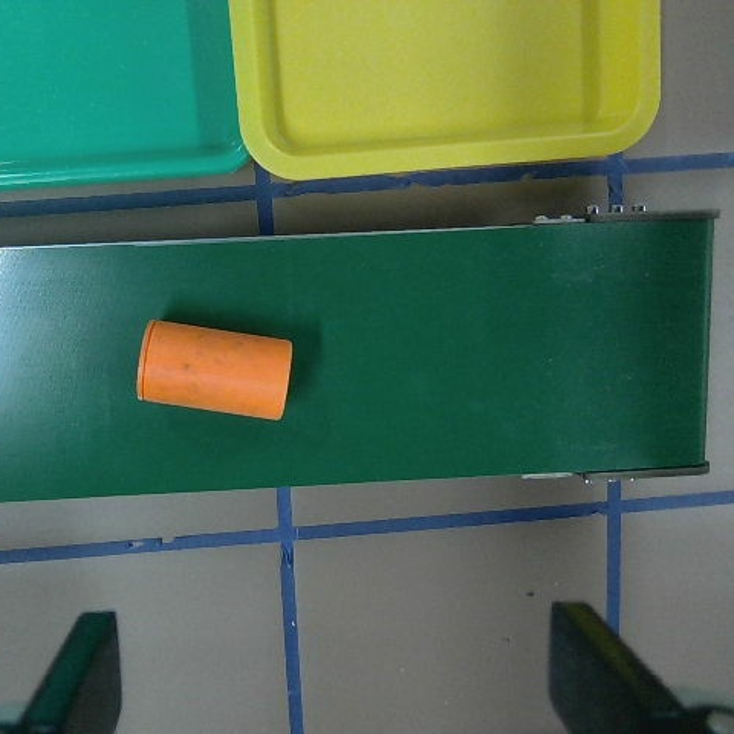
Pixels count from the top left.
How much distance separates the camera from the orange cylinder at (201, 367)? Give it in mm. Maybe 386 millimetres.
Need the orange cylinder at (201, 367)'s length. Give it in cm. around 8.1 centimetres
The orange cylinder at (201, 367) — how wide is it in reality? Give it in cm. Around 4.3 centimetres across.
